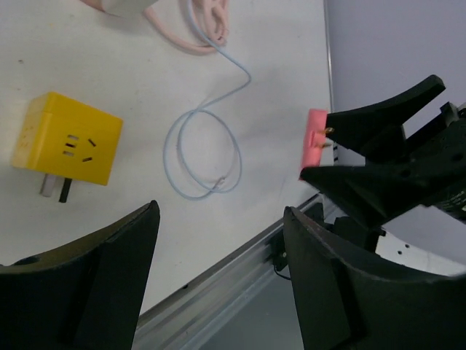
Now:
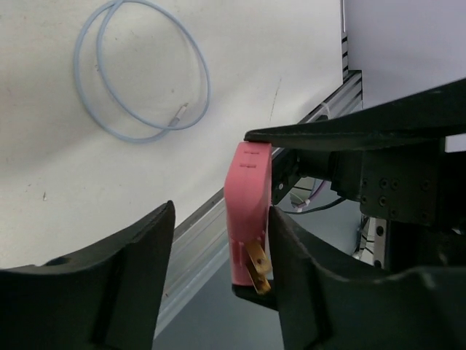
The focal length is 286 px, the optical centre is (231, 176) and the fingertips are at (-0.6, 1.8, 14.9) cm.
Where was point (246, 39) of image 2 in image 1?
[267, 142]
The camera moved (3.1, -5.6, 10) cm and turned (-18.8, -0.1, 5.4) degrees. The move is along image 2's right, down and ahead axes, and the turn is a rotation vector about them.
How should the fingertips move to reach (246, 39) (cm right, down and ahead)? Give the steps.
In image 1: (267, 142)
Lens distortion: small
Without the rotation = (267, 142) rotated by (18.8, 0.1, -5.4) degrees = (263, 35)
Disparity in x = 263 - 246 = 17 px
Pixels from centre = 263 - 231 = 32 px
Depth = (focal length · move right - pixels from centre · move ahead) / disparity = (286 · 3.1 - 32 · 10) / 17 = (886.6 - 320) / 17 = 566.6 / 17 = 33.3 cm
Right of the camera = (x - centre x) · depth / focal length = (246 - 231) · 33.3 / 286 = 1.7 cm
Down from the camera = (y - centre y) · depth / focal length = (39 - 176) · 33.3 / 286 = -16.0 cm
Offset = (right, down, depth) - fingertips = (1.7, -16.0, 33.3) - (-0.6, 1.8, 14.9) = (2.3, -17.8, 18.4) cm
Between the fingers? no
